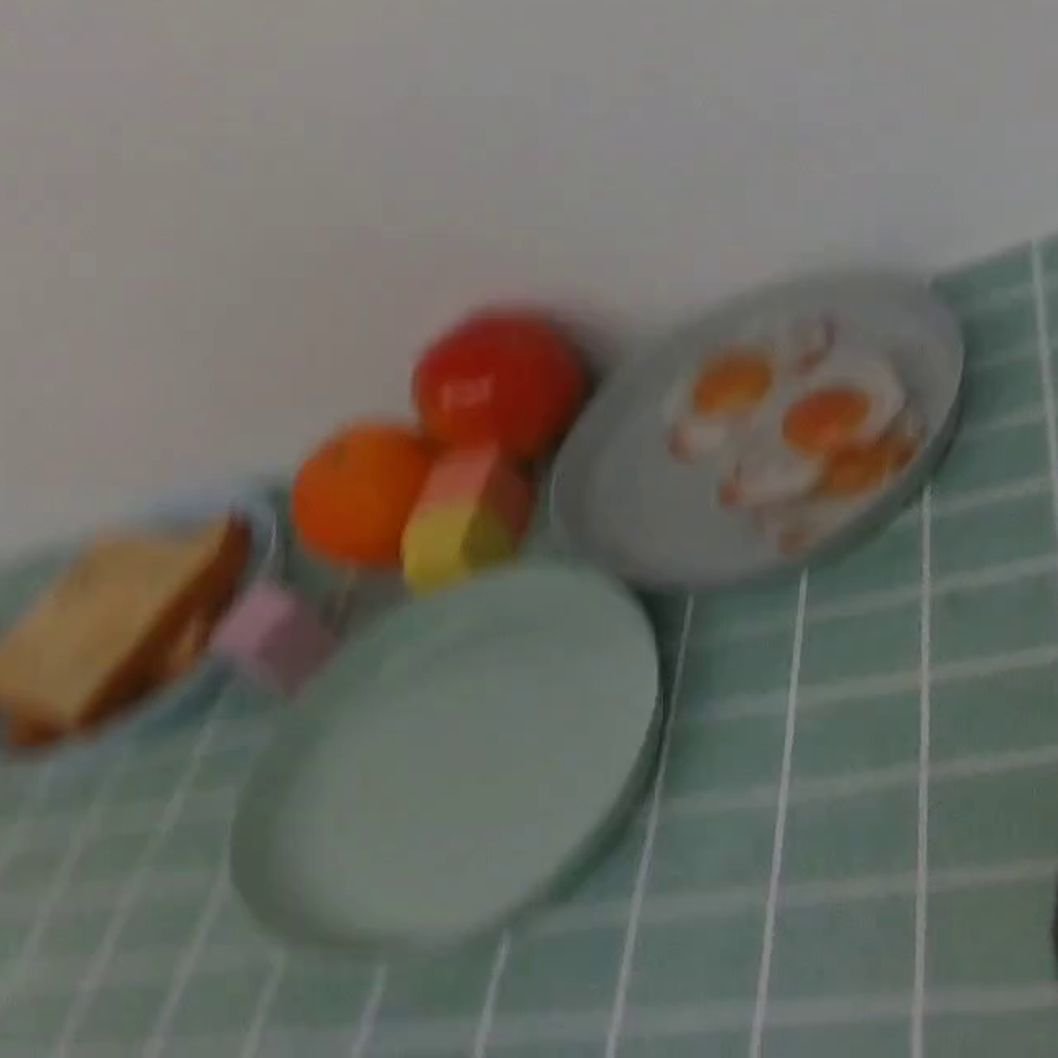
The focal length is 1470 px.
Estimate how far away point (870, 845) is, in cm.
45.6
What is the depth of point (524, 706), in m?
0.571
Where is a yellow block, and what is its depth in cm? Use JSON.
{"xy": [454, 540], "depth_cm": 61.6}
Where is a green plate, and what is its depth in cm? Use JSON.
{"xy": [454, 767], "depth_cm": 56.7}
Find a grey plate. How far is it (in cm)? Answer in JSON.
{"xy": [641, 519], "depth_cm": 61.6}
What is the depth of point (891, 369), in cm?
60.3
